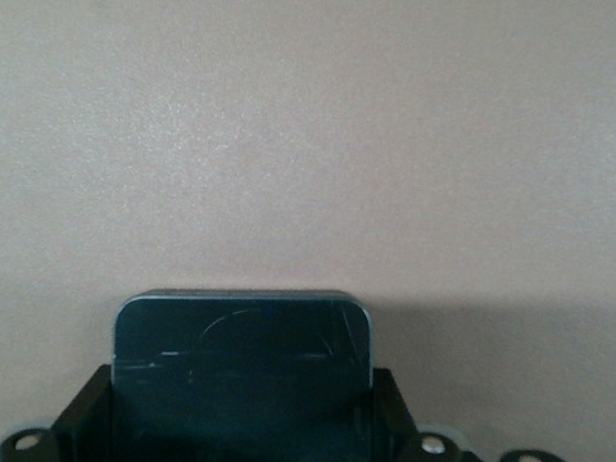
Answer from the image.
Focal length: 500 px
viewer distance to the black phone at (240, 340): 0.141 metres.
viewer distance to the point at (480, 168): 0.158 metres.
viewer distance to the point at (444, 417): 0.156 metres.
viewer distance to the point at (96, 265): 0.157 metres.
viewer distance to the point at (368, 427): 0.142 metres.
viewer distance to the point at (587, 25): 0.159 metres.
